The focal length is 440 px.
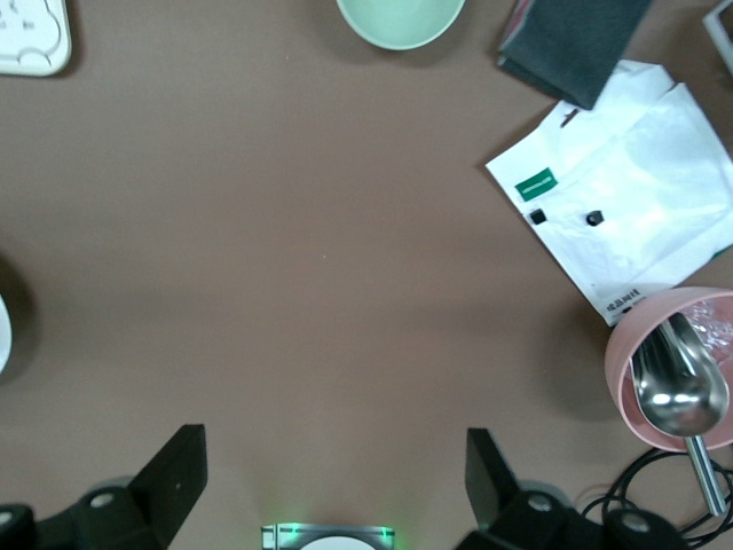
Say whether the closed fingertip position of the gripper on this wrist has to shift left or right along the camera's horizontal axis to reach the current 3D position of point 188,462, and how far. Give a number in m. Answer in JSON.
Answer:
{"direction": "left", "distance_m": 0.045}

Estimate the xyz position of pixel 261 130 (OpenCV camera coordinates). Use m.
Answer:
(-0.114, -0.155, 0.467)

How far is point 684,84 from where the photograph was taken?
18.11 inches

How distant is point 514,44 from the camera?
16.71 inches

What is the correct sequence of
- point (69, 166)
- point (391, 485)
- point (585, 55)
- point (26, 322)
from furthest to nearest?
point (391, 485)
point (26, 322)
point (69, 166)
point (585, 55)

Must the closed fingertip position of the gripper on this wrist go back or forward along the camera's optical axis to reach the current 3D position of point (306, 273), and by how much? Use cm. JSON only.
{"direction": "forward", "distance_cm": 35.6}

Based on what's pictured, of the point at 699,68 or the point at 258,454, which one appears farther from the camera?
the point at 258,454

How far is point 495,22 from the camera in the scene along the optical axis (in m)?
0.440

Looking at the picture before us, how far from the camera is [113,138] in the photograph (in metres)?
0.466

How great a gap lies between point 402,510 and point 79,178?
1.961 ft

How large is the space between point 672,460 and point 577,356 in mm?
236

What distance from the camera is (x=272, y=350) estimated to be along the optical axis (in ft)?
1.807

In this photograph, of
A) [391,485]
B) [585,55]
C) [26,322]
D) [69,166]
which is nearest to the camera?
[585,55]

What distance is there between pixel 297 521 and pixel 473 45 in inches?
25.90

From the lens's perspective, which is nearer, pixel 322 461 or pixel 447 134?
pixel 447 134

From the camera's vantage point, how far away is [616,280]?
52.8cm

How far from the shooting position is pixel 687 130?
1.557 ft

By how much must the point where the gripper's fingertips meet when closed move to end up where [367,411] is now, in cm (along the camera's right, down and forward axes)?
(0.8, 11.8, 41.9)

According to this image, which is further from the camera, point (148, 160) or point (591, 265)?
point (591, 265)

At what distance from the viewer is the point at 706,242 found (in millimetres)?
513

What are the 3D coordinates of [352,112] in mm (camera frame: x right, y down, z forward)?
(-18, -172, 464)

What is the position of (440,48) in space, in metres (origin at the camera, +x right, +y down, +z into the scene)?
(0.072, -0.231, 0.446)

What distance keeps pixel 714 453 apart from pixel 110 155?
2.850 ft

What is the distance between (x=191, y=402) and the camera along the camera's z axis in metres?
0.573

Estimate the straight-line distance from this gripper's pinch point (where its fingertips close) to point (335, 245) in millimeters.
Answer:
360

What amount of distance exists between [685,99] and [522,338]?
12.38 inches

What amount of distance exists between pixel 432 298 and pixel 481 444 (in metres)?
0.403
